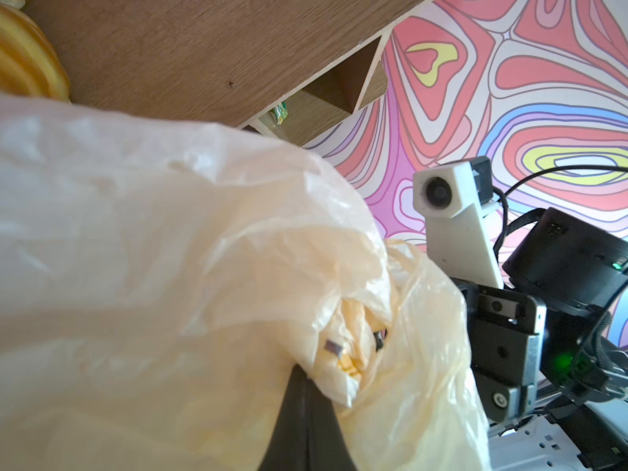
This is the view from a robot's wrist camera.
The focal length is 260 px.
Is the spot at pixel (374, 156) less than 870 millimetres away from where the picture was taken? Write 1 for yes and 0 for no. 1
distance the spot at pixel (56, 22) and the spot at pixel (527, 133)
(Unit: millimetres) 807
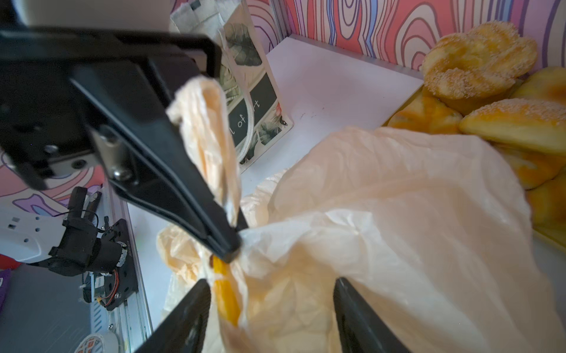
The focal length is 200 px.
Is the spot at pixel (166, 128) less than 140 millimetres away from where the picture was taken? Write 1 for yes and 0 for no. 1
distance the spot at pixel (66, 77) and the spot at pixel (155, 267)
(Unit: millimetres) 454
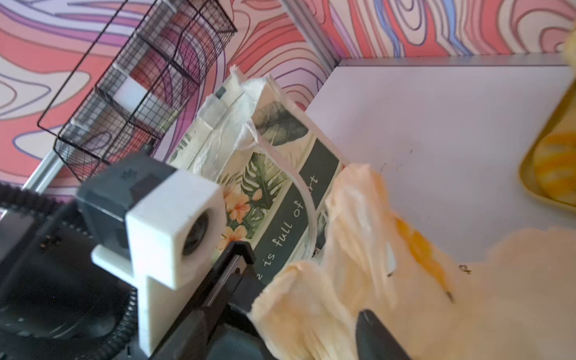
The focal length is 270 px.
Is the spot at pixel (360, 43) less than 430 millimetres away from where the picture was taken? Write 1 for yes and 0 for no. 0
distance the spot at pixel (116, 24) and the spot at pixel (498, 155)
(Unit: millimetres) 675
